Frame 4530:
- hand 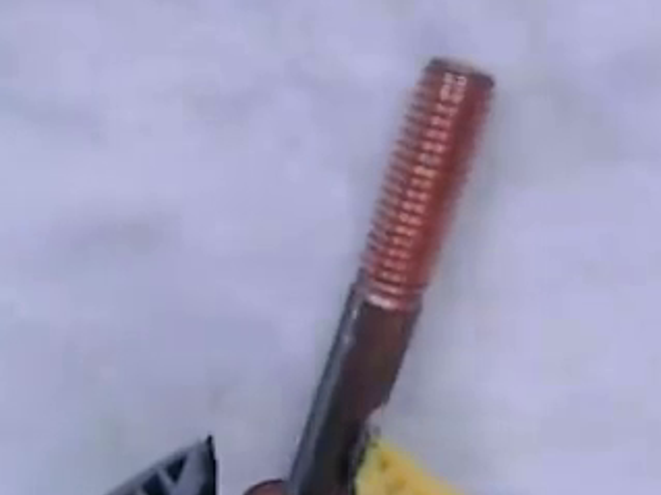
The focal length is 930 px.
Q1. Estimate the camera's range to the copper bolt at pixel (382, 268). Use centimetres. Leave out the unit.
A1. 12.3

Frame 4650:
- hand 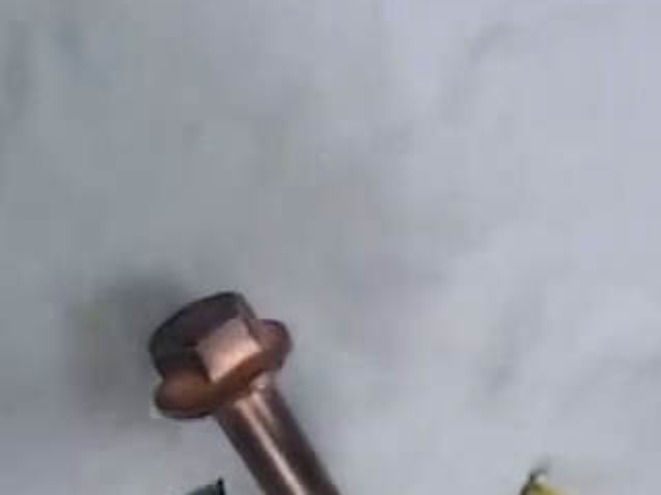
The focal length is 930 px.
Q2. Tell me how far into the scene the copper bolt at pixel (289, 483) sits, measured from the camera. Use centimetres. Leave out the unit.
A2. 13.7

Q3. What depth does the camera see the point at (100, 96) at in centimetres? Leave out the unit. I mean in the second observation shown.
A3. 13.3

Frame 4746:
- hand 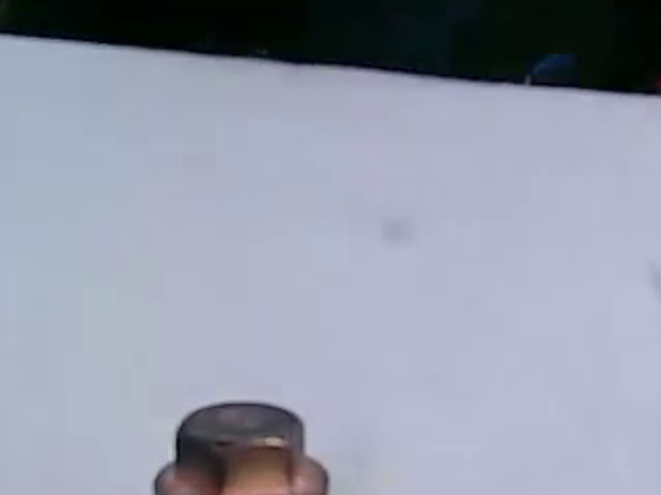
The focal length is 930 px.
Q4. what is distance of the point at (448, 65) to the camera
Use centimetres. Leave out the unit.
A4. 49.1

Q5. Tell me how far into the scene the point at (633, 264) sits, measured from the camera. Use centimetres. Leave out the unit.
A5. 38.7

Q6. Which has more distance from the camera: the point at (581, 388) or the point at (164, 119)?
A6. point at (164, 119)

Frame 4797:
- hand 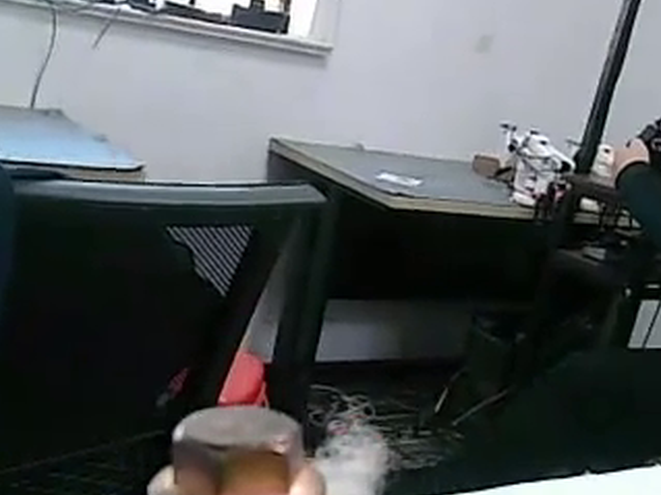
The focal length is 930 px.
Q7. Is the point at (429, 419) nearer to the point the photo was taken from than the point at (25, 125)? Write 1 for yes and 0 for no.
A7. 0

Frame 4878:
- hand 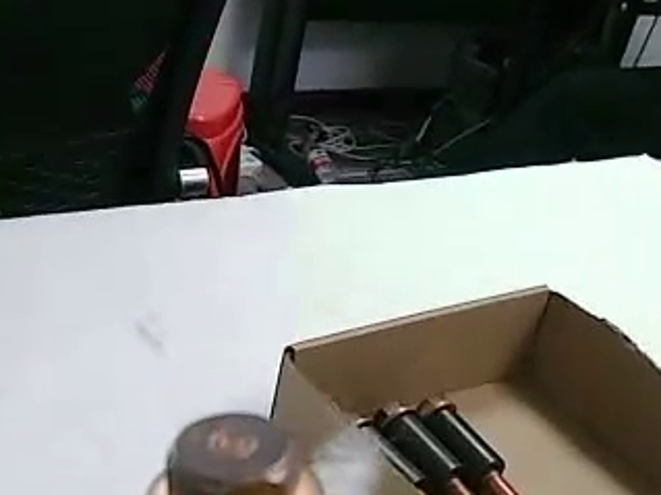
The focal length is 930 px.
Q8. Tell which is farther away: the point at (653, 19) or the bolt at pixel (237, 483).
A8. point at (653, 19)

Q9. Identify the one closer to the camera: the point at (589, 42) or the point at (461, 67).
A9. point at (589, 42)

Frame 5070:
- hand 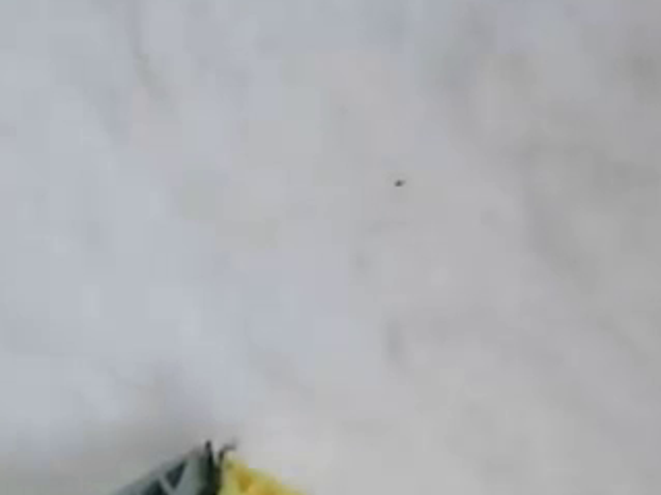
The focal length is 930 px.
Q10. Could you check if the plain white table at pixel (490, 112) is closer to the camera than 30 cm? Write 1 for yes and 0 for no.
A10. 1

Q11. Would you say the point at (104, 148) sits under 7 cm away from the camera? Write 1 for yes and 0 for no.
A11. 0

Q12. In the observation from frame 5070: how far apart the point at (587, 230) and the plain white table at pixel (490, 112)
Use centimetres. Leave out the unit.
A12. 2.2

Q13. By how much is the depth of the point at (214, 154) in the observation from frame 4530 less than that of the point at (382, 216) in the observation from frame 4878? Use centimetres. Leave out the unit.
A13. 45.2

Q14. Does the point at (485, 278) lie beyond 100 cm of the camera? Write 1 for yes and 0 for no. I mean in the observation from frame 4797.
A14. 1

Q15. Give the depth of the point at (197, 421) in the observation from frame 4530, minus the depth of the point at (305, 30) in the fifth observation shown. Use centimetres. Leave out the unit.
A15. -218.8

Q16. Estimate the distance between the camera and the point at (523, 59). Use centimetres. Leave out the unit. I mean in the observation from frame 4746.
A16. 69.7

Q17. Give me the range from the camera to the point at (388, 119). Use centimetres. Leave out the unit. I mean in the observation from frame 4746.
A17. 42.3

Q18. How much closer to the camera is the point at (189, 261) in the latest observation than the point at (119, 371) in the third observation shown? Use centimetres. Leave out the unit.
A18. 17.8

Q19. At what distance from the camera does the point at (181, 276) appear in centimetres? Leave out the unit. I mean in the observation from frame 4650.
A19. 13.8

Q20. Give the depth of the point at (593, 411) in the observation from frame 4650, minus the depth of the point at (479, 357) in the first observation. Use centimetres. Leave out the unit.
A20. 4.0

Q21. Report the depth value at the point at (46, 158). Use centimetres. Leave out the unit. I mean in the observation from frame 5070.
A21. 13.8

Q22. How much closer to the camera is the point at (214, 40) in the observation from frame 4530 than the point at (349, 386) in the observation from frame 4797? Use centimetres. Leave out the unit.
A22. 251.5

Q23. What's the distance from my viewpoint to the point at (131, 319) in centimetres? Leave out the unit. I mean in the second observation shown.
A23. 13.5

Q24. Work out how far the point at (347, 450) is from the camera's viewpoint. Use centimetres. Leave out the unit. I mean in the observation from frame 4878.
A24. 33.2

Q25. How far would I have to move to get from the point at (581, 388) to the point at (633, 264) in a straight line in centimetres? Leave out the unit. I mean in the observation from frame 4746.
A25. 7.1

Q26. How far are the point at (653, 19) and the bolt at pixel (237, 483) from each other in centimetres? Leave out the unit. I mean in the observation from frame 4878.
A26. 221.8

